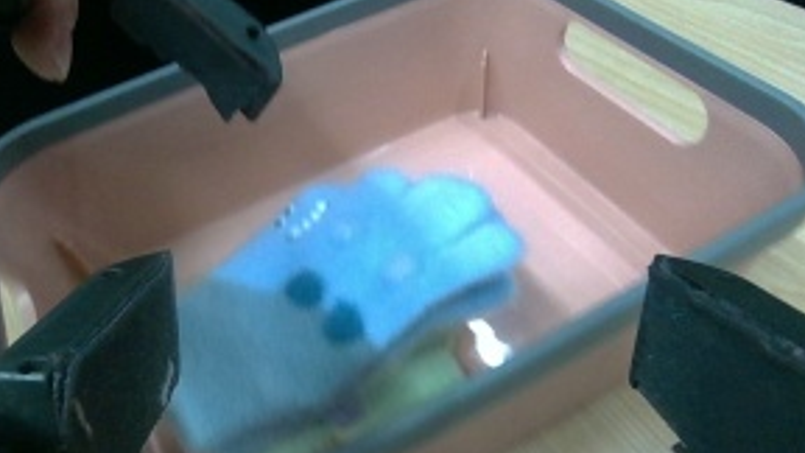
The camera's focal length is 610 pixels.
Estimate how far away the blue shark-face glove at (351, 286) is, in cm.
19.6
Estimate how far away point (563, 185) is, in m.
0.30
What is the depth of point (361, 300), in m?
0.19
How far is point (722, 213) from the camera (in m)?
0.24
